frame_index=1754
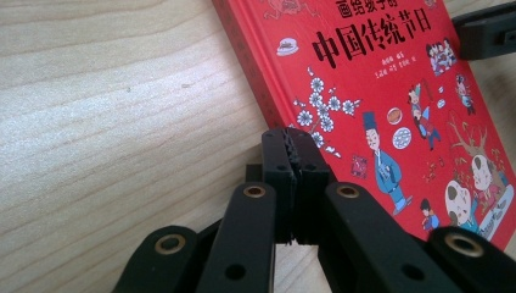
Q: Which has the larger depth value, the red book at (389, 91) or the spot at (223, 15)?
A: the red book at (389, 91)
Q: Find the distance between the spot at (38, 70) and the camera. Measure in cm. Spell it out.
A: eight centimetres
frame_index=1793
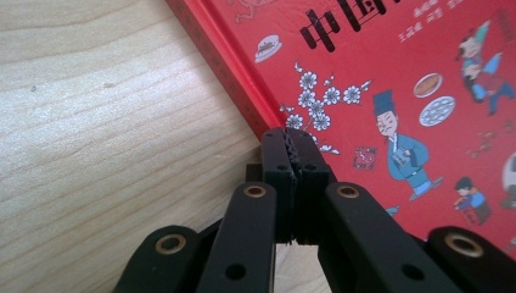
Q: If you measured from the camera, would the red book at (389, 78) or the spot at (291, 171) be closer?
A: the spot at (291, 171)
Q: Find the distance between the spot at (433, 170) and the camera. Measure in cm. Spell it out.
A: eleven centimetres
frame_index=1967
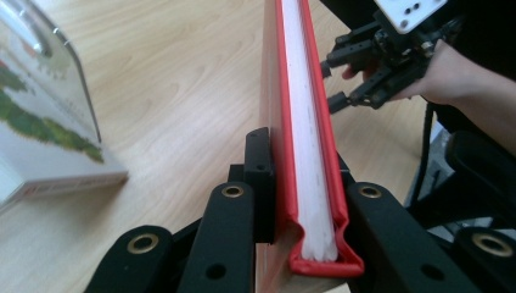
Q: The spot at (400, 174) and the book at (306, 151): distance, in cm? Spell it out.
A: forty-one centimetres
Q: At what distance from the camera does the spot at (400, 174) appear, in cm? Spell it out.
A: forty-three centimetres
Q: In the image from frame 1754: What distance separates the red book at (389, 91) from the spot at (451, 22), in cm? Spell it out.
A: eleven centimetres
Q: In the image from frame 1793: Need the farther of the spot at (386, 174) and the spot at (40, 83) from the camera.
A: the spot at (386, 174)
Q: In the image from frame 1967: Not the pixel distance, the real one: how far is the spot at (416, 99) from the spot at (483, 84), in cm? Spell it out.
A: twenty-six centimetres
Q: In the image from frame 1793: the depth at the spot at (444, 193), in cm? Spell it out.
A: eleven centimetres
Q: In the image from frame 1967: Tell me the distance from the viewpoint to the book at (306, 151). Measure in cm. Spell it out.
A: eight centimetres
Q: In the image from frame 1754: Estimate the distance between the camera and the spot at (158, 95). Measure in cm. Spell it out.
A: nine centimetres
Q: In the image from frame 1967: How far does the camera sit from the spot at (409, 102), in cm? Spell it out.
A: fifty-two centimetres
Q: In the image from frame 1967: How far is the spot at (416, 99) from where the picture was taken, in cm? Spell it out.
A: fifty-three centimetres
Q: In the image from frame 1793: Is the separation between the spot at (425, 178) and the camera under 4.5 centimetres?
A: no
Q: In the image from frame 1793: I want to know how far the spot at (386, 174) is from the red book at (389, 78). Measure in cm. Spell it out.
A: four centimetres
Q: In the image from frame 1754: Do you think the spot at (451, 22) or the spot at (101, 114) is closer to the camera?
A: the spot at (101, 114)
